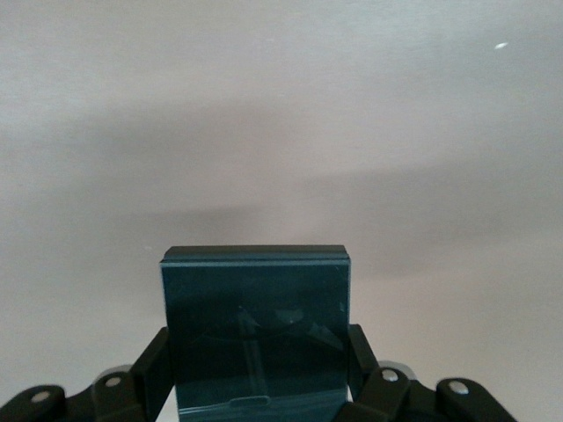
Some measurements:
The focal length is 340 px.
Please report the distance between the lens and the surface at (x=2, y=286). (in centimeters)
That's 25.9 centimeters.
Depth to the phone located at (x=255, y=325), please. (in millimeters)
Approximately 135 millimeters.
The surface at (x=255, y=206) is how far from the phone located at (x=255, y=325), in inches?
4.8 inches or so.
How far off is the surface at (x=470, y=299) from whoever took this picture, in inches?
I'd say 11.3 inches.
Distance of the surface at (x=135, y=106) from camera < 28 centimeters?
yes
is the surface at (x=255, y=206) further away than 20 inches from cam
no
